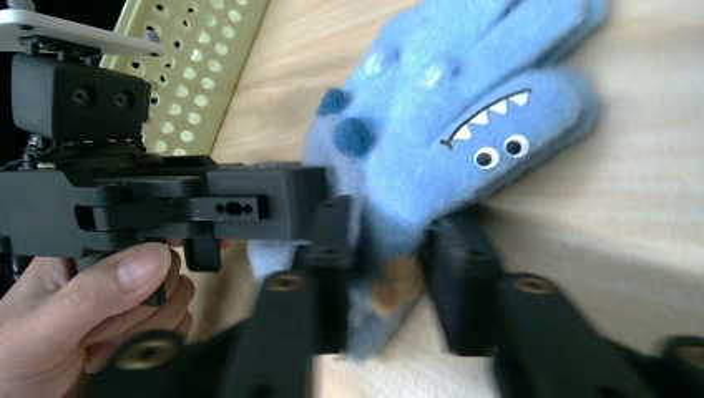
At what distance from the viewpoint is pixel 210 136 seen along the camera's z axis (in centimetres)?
28.8

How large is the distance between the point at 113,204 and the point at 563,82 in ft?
0.451

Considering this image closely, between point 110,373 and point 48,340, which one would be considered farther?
point 48,340

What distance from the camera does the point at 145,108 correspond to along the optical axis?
0.176 metres

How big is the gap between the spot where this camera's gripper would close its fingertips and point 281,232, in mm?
32

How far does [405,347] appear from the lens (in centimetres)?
11.1

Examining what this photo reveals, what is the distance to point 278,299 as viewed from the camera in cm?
6.4

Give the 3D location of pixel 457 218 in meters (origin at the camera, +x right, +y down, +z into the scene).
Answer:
(0.027, 0.005, 0.091)

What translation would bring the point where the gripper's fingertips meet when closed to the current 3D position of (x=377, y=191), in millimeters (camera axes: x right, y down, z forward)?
(-1, -9, 0)

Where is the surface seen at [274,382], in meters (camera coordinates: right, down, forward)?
(-0.010, 0.024, 0.047)

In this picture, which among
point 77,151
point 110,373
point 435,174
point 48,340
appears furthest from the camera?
point 77,151

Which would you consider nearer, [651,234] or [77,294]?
[651,234]

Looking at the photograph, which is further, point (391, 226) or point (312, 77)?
point (312, 77)

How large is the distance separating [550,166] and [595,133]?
13mm

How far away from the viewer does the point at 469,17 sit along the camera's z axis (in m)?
0.119

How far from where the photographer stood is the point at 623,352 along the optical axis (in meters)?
0.054

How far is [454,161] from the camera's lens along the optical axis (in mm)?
104

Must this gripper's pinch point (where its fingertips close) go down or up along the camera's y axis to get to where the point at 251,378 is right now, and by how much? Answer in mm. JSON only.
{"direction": "down", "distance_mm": 17}

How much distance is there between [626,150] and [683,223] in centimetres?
2.0

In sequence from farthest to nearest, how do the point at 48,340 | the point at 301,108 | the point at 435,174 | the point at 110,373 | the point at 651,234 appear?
1. the point at 301,108
2. the point at 48,340
3. the point at 435,174
4. the point at 651,234
5. the point at 110,373

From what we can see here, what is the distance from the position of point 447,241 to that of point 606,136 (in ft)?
0.168

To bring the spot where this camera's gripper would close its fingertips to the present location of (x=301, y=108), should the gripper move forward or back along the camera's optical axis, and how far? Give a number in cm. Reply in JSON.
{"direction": "forward", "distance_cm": 9.6}

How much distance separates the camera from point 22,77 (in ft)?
0.441

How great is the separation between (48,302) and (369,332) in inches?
4.49

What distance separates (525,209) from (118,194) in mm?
125

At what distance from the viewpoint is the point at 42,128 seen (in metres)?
0.137

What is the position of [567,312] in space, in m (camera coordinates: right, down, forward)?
(0.034, 0.018, 0.057)
